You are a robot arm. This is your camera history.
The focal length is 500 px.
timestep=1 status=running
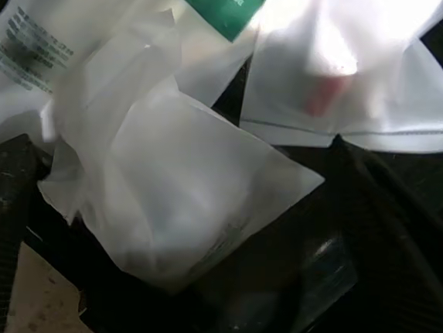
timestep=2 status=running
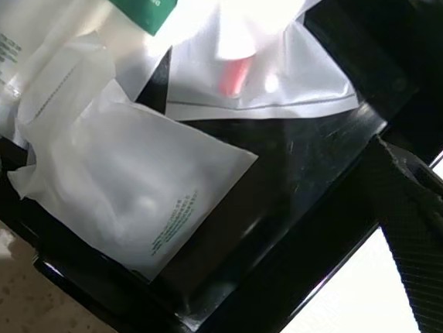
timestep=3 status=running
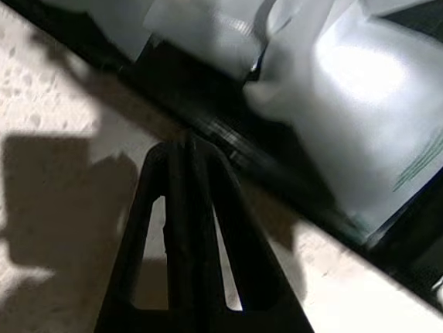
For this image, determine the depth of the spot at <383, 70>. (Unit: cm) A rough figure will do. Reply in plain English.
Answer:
The depth is 17 cm.
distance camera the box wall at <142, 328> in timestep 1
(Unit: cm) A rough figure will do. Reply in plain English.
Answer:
It's roughly 14 cm from the lens.
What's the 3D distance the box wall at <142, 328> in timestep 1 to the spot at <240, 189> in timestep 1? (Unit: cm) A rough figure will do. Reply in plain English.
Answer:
Best guess: 5 cm.
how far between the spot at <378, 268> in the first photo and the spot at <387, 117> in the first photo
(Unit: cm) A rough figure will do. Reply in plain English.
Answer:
The distance is about 7 cm.
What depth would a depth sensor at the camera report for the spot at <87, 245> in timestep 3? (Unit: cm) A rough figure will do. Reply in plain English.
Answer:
Around 20 cm.
